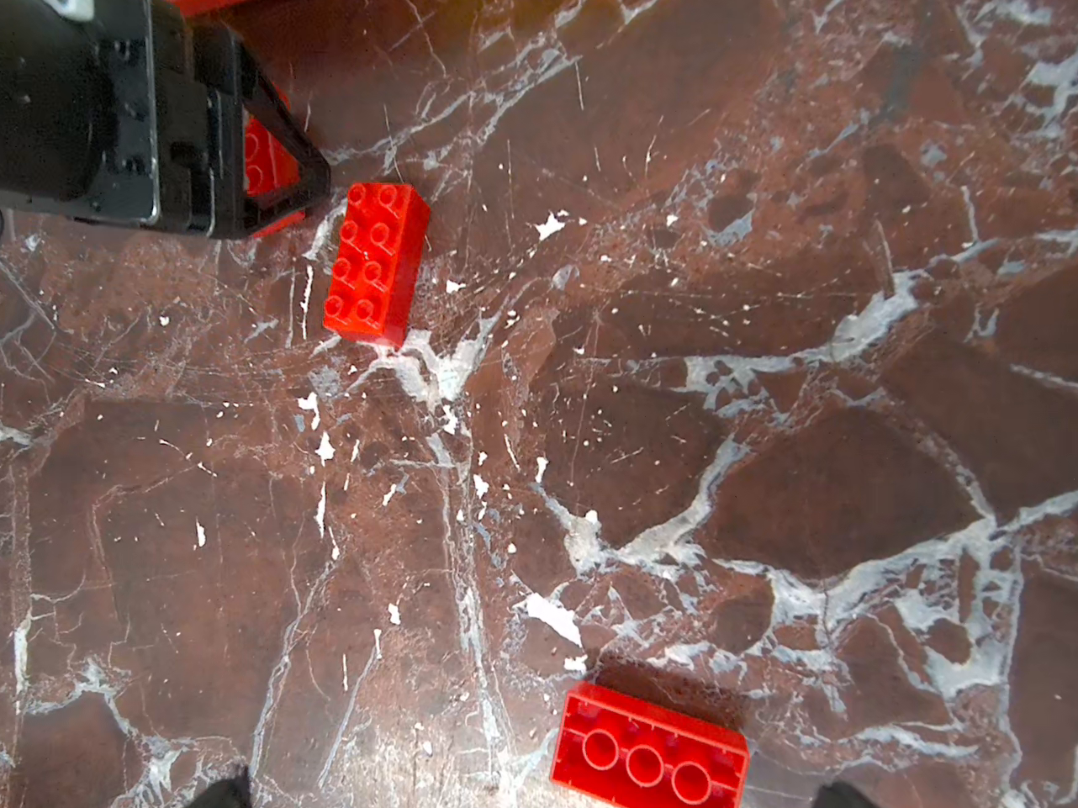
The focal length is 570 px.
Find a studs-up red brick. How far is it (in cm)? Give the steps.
Location: (379, 264)
Edge pixels: (336, 253), (418, 270)
Size in pixels = √((418 − 336)² + (270 − 253)²) = 84 px
True size ≈ 3.6 cm
Depth = focal length × true size / size in pixels = 570 × 3.6 / 84 = 24.4 cm
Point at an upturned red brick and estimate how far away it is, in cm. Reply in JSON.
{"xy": [650, 767], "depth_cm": 20.3}
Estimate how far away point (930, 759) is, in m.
0.194
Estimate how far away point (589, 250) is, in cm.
24.4
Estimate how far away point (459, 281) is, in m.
0.261
